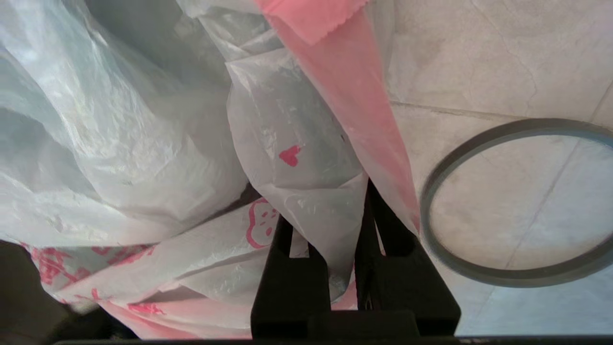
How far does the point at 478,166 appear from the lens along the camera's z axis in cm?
38.0

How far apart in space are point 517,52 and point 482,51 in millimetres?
33

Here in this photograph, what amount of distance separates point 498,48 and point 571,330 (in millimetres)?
466

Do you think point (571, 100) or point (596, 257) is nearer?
point (571, 100)

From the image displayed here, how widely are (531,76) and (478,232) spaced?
214mm

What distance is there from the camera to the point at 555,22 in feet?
0.95

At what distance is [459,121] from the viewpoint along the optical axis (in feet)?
1.18

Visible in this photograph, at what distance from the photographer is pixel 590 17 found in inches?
11.12

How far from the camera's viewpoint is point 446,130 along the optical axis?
0.37 meters

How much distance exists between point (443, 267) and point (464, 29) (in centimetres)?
33.6

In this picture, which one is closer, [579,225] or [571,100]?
[571,100]

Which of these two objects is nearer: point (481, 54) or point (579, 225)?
point (481, 54)

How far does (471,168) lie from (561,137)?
0.310 feet

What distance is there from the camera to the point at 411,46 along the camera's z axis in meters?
0.33

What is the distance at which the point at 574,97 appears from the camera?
0.32 meters

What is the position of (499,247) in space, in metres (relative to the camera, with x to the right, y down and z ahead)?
(0.272, 0.105, 0.432)

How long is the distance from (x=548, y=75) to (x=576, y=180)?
0.14 m

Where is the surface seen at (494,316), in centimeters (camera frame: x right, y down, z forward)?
(31.0, 23.7, 50.6)

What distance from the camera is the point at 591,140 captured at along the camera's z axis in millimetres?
332

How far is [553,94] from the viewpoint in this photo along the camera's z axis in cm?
32.1

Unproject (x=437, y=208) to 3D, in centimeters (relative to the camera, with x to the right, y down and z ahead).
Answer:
(17.9, 4.9, 42.5)
